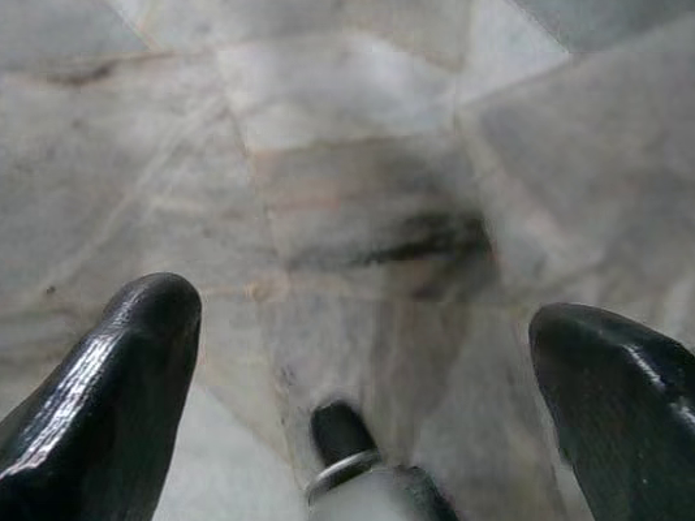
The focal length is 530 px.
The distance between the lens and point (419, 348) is 64.6 centimeters.
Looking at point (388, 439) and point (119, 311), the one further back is point (388, 439).
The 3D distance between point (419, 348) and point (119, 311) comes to 59.1 centimeters.
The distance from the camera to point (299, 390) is 63.1 centimeters.
